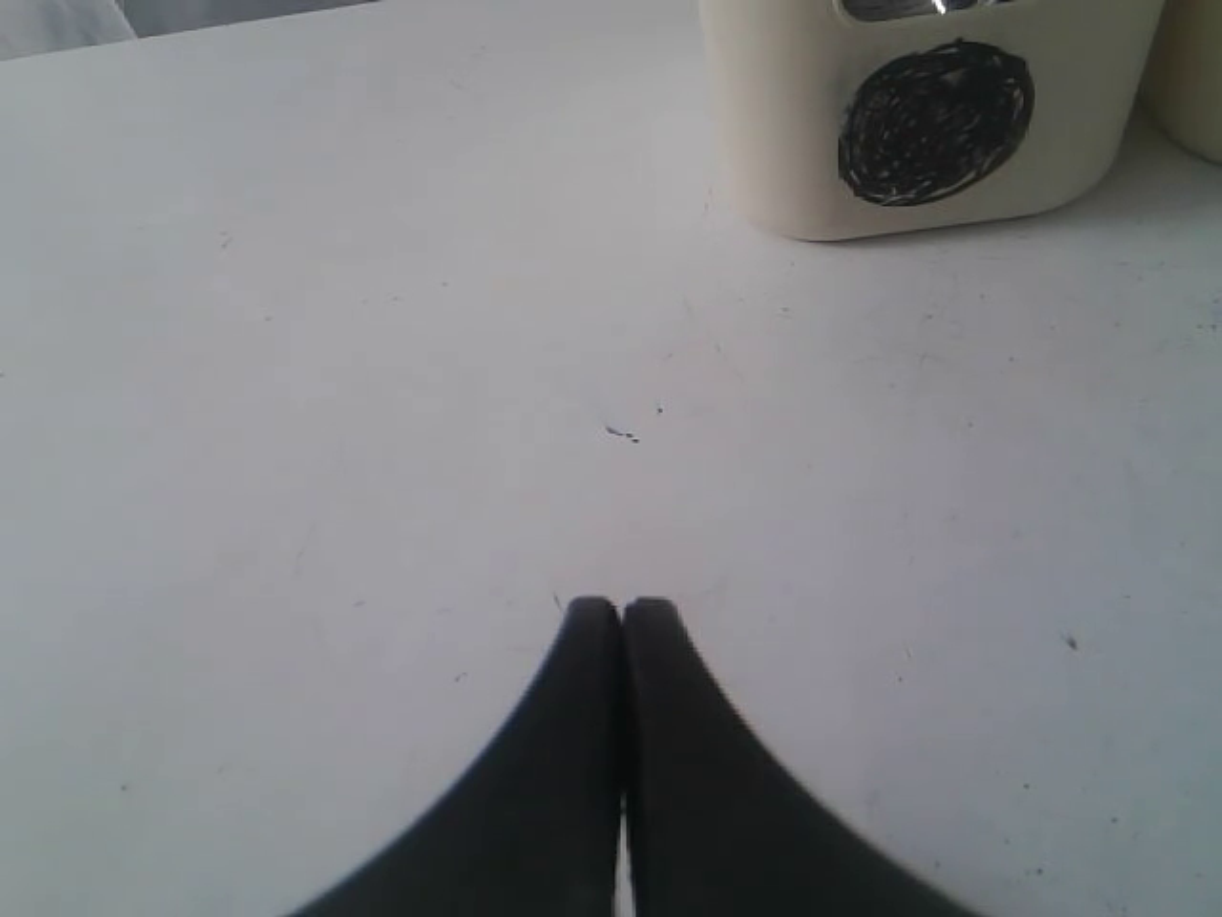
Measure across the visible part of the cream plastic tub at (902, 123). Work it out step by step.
Actual size ≈ 14.5 cm
Opposite edges: (718, 119), (1125, 119)
Apparent size = 1125 − 718 = 407 px
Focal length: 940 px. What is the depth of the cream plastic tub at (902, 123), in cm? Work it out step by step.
Distance = focal length × actual size ÷ apparent size = 940 × 14.5 ÷ 407 = 33.5 cm
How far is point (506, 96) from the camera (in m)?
0.52
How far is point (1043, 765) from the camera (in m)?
0.22
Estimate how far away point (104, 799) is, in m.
0.25
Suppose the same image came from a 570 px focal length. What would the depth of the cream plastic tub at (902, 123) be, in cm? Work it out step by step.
Distance = focal length × actual size ÷ apparent size = 570 × 14.5 ÷ 407 = 20.3 cm
